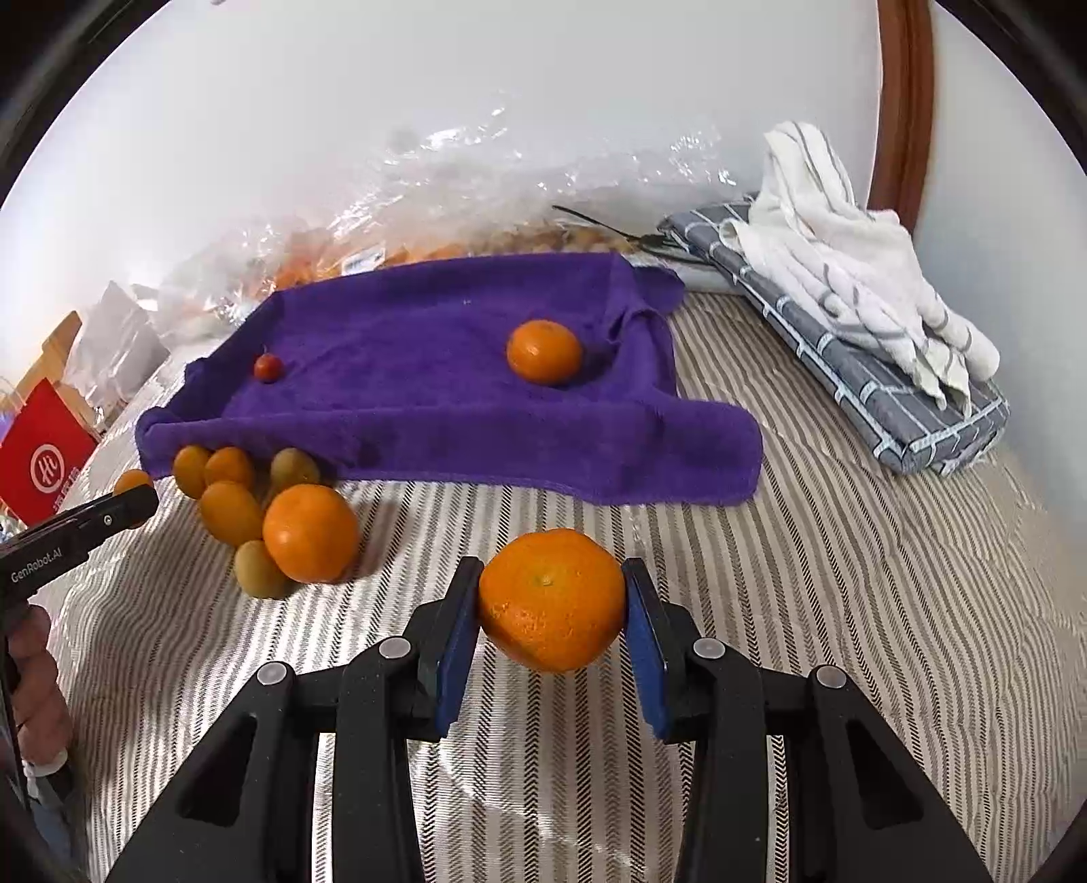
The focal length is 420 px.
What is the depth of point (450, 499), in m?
0.188
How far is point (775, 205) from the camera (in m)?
0.309
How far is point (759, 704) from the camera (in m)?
0.058
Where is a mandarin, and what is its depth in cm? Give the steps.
Position in the image: (544, 352)
Edges: (507, 340), (582, 365)
Size in the image = √((582 - 507)² + (365 - 340)²) = 79 px
Real size ≈ 4.3 cm
Distance from the camera = focal length × real size / size in the image = 420 × 4.3 / 79 = 22.9 cm
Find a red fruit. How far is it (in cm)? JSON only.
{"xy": [267, 367], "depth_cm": 25.9}
